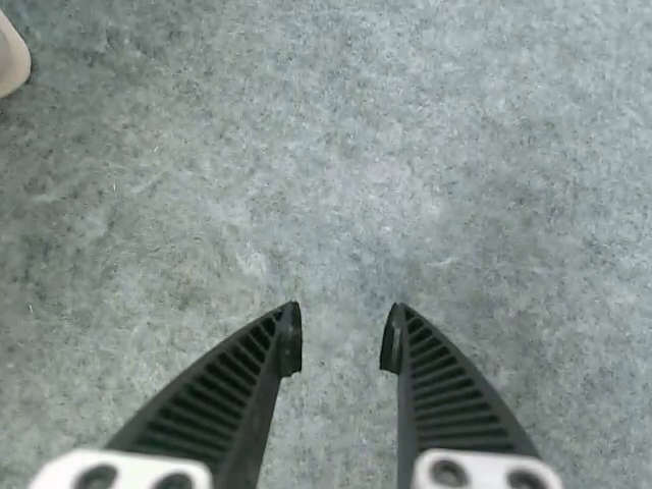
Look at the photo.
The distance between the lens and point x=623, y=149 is 249 millimeters.
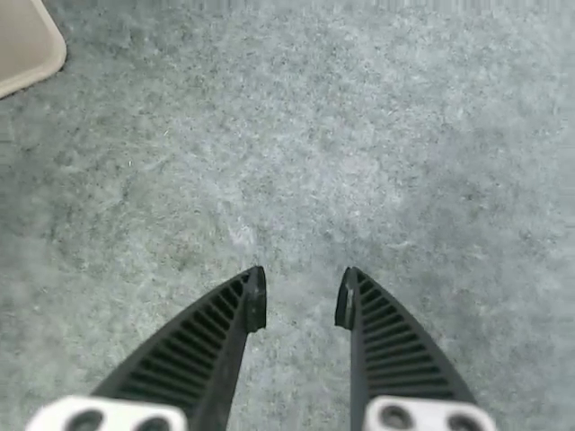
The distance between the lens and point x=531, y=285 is 243 millimeters.
